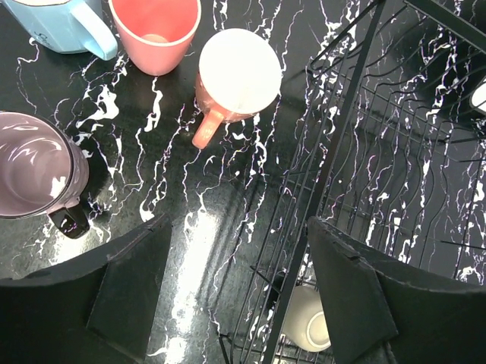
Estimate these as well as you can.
Which way, left or right, should the view swing so the shot moves off the terracotta mug at [238, 83] and onto the pink cup at [156, 28]? left
Keeping the pink cup at [156, 28] visible while masking the terracotta mug at [238, 83], from which side of the image should a card slide in: right or left? right
If this photo were turned upside down, which would then appear higher in it: the pink cup at [156, 28] or the terracotta mug at [238, 83]? the terracotta mug
